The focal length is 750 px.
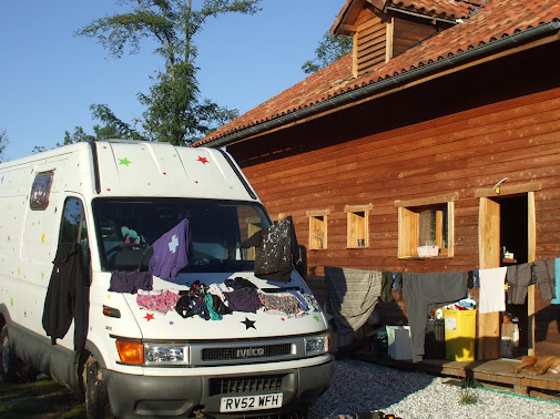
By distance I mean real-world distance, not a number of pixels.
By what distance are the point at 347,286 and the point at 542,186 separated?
3.07 metres

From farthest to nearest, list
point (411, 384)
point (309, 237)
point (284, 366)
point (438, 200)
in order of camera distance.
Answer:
point (309, 237) > point (438, 200) > point (411, 384) > point (284, 366)

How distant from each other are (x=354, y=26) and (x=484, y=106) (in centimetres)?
526

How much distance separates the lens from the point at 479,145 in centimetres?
1105

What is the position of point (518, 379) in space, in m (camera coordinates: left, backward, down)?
(-2.95, -9.11, 2.11)

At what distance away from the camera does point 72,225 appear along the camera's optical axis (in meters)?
7.67

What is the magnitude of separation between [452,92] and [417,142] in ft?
3.82

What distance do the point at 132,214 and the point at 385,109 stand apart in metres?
6.99

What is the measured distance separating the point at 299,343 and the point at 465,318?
4722 mm

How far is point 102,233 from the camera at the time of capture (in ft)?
23.5

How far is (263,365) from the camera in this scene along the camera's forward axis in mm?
6451

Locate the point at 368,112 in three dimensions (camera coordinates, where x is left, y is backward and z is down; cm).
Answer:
(-164, -1373, -179)

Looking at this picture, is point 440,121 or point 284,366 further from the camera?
point 440,121

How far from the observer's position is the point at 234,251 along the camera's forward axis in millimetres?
7723

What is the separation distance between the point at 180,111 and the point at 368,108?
14.3 metres

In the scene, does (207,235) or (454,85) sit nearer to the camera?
(207,235)

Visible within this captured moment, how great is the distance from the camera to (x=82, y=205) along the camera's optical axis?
24.5ft

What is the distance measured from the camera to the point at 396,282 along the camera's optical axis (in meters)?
10.3

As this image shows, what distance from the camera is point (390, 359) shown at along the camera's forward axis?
11.1 metres

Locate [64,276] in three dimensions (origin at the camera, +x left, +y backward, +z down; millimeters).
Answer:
(2029, -7245, 634)

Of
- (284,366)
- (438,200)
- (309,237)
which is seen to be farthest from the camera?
(309,237)

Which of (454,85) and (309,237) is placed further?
(309,237)

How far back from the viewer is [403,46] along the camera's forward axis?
14.2 meters
